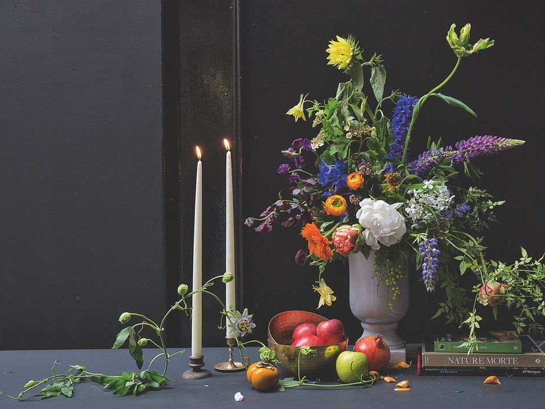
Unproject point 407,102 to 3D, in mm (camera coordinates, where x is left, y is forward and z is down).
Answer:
(-267, 1075, -201)

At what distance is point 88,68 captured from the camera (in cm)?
130

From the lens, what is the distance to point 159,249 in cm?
129

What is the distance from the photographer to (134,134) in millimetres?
1293

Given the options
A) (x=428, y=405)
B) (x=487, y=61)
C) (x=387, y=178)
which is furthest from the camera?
(x=487, y=61)

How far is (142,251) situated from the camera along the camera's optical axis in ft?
4.24

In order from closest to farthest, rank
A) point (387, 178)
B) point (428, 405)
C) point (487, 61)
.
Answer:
point (428, 405) < point (387, 178) < point (487, 61)

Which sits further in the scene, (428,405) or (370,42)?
(370,42)

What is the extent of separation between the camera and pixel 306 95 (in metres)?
1.24

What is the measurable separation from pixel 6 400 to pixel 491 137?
964 millimetres

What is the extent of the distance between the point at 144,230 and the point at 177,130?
25 cm

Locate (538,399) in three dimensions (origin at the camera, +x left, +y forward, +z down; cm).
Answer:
(-43, 87, 31)

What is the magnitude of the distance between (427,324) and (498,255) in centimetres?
23

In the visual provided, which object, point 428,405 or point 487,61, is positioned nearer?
point 428,405

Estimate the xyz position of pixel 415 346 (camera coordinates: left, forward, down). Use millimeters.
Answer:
(-318, 1208, 315)

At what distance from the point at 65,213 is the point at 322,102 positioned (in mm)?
652

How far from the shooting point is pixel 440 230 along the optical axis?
100 centimetres

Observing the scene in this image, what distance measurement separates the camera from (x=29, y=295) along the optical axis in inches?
51.2

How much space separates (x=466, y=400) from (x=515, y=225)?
51 cm

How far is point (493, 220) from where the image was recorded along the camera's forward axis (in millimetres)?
1175

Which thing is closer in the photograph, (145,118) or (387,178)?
(387,178)

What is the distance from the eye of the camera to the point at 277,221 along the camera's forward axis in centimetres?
128

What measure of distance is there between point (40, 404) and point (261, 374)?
1.18 ft
